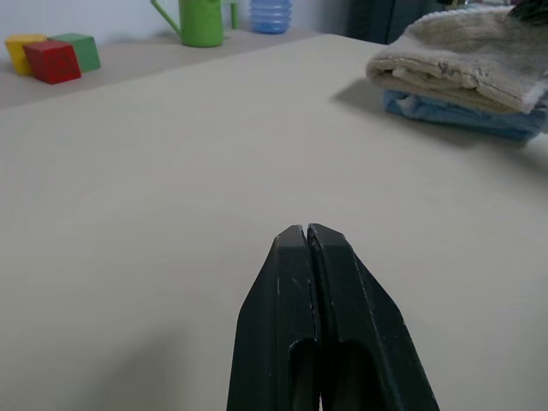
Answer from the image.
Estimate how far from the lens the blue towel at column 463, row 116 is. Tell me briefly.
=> Somewhere near 33.2 centimeters.
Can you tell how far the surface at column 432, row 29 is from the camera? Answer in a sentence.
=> The surface at column 432, row 29 sits about 35.1 centimeters away.
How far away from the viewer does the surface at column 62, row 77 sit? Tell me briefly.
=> Somewhere near 39.9 centimeters.
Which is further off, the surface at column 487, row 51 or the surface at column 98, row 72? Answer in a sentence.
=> The surface at column 98, row 72 lies farther out.
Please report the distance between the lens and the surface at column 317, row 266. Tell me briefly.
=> Around 7.4 centimeters.
